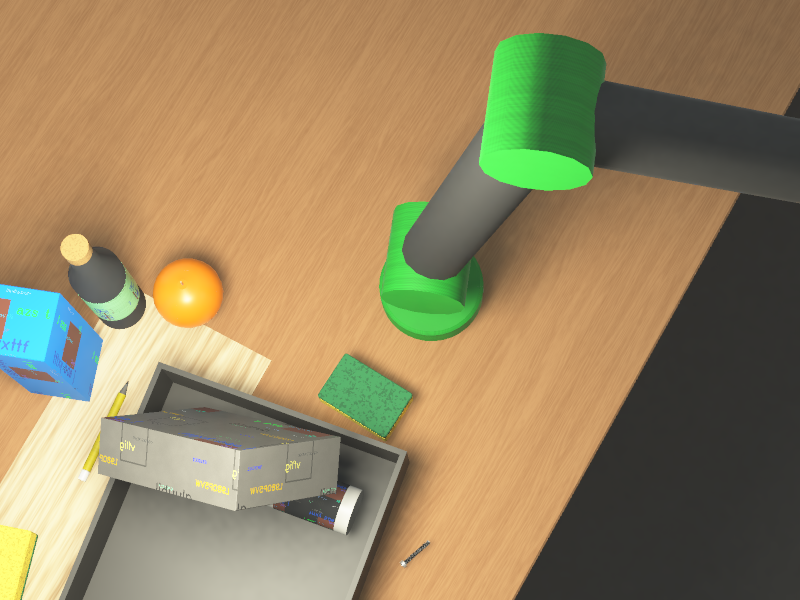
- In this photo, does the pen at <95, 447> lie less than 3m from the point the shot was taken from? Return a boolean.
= true
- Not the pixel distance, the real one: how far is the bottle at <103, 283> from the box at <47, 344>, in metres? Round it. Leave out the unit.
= 0.1
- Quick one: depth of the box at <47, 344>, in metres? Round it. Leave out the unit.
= 1.7
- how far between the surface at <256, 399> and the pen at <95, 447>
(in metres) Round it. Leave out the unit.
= 0.2
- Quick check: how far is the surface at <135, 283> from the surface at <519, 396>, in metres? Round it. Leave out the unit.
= 0.5
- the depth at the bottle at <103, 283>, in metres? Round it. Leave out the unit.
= 1.8
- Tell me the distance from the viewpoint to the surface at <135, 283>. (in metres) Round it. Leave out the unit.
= 1.9
